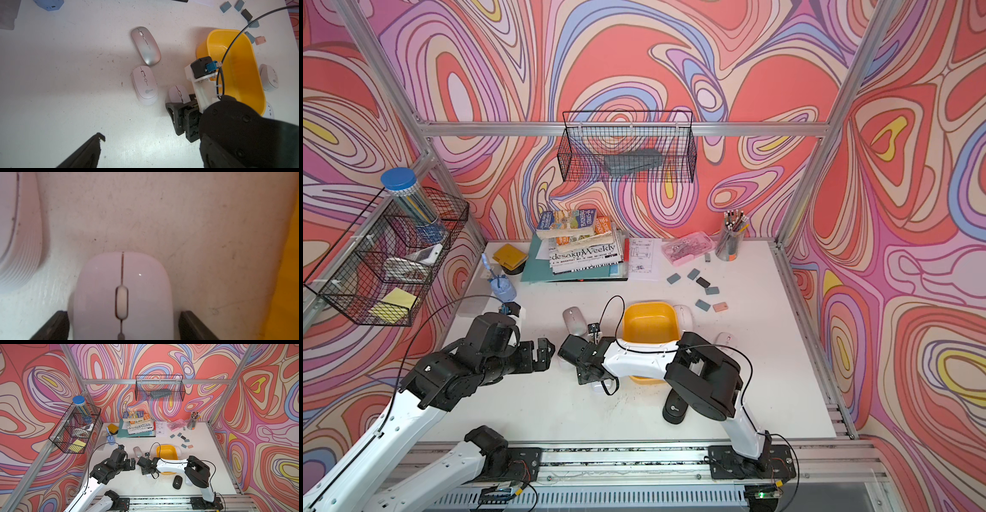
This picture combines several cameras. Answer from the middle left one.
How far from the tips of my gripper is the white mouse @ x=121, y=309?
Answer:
Approximately 0.022 m.
